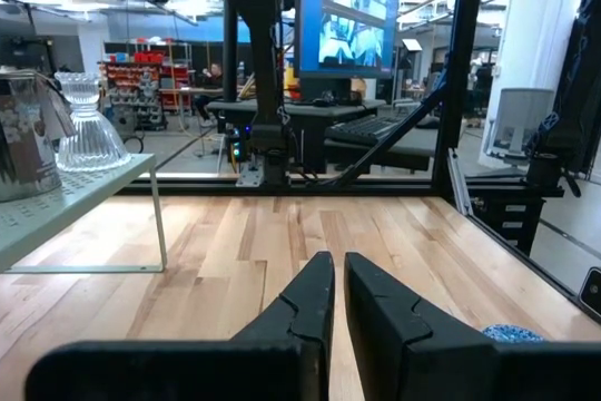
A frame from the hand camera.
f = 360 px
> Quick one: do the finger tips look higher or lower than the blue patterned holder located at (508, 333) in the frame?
Higher
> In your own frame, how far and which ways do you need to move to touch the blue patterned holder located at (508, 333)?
Right by 0.156 metres, down by 0.146 metres, forward by 0.146 metres
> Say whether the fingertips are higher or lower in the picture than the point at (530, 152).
Lower
